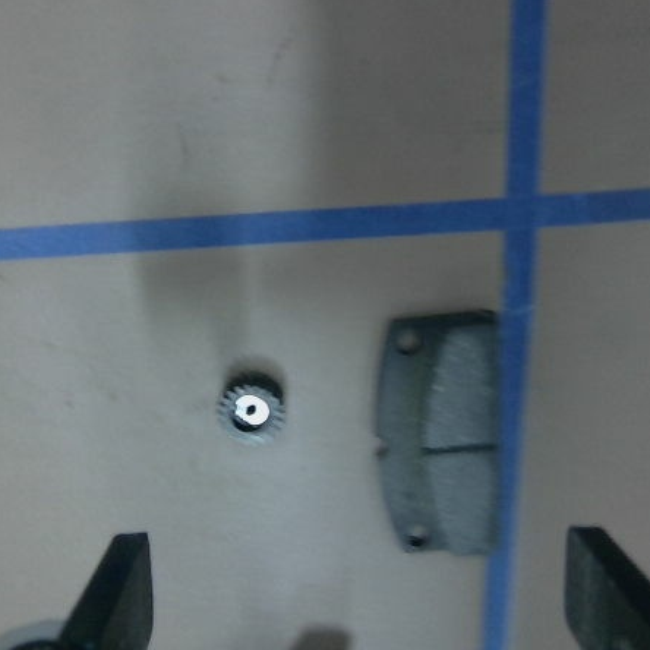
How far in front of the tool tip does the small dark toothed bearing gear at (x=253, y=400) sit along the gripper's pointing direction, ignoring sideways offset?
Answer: 8.0 centimetres.
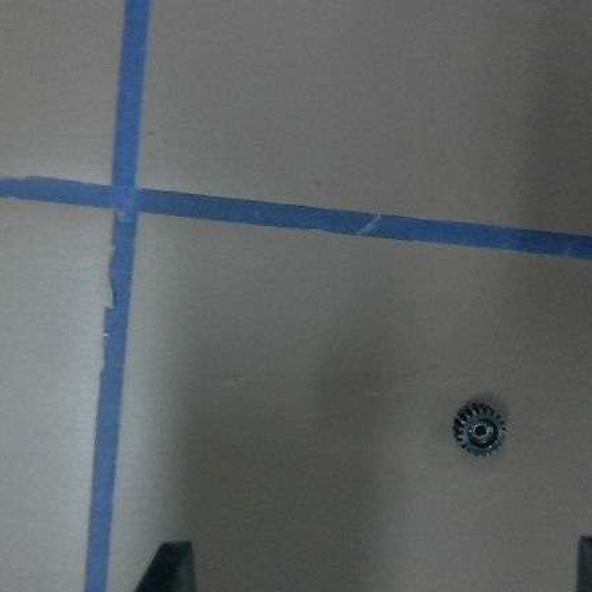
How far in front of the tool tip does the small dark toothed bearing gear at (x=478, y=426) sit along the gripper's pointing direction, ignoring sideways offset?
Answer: 10.4 centimetres.
